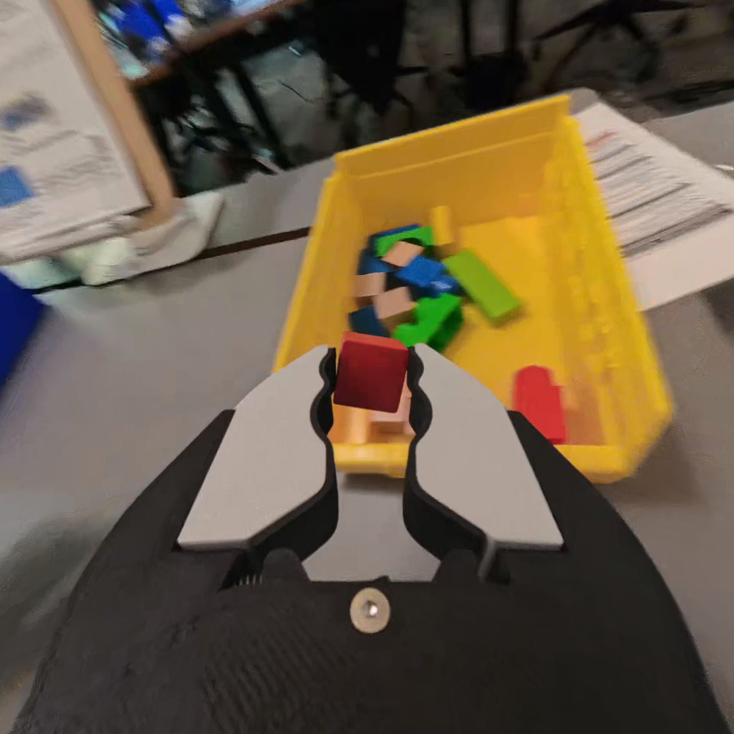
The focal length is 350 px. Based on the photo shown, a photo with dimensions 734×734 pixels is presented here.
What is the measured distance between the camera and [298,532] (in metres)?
0.069

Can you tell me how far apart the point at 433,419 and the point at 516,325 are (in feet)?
0.818

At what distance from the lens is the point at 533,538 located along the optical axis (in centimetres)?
6.3

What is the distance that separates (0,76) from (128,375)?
32.9 cm

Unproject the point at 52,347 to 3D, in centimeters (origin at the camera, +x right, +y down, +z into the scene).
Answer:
(-46.1, -2.8, 51.6)

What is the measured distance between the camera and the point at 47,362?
1.645 feet

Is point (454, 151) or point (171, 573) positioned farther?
point (454, 151)

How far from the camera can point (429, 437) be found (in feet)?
0.279

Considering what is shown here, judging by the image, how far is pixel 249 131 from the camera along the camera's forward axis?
2.324 meters

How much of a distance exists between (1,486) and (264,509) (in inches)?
20.96

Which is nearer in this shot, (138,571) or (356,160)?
(138,571)

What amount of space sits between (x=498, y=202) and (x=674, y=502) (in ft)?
0.983

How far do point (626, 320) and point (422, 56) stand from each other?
292.7cm

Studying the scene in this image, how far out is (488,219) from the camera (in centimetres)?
37.5

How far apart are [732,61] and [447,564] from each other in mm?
2411

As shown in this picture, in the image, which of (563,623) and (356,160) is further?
(356,160)

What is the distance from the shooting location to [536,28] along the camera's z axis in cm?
204.1

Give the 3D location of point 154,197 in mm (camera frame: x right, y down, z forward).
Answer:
(-247, -198, 409)

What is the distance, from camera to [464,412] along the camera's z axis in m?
0.092

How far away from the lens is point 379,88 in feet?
5.620

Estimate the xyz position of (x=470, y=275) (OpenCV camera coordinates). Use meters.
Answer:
(0.099, -0.086, 0.327)
